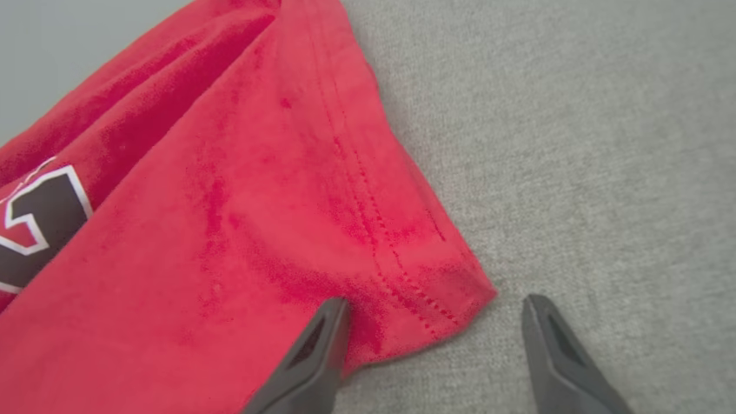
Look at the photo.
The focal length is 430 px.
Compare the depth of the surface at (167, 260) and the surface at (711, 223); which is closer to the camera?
surface at (711, 223)

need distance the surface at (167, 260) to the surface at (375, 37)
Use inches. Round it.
5

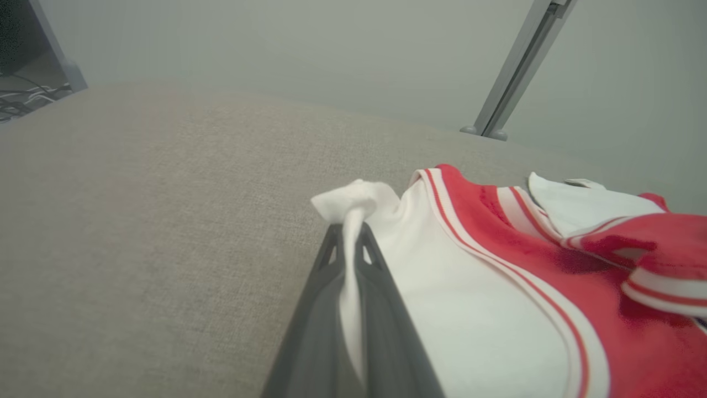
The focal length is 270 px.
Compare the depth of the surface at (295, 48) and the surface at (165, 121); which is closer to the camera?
surface at (165, 121)

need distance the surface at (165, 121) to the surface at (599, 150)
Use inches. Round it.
33

